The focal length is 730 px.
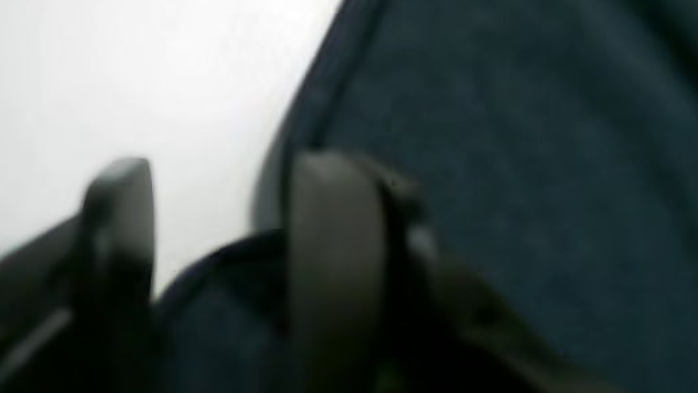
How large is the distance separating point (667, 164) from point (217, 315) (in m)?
0.15

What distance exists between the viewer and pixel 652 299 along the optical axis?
0.23 meters

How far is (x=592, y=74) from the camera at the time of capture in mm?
221

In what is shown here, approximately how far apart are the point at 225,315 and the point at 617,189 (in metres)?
0.13

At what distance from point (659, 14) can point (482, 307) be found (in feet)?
0.60

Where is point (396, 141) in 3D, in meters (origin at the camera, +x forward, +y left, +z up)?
(0.182, -0.010, 0.013)

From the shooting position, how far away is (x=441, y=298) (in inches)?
3.46

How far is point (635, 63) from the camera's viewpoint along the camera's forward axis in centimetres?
23.2

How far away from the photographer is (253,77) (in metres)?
0.16

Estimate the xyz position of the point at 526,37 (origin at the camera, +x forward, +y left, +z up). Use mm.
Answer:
(209, -46, 42)

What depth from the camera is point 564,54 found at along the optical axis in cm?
21.6

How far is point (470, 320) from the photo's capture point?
0.280ft

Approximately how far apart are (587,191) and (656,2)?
6.6 cm

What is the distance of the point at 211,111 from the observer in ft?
0.51

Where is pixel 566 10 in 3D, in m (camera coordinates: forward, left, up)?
(0.218, -0.058, 0.051)

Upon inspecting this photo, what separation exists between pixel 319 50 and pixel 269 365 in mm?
72

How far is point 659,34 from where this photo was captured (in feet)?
0.78
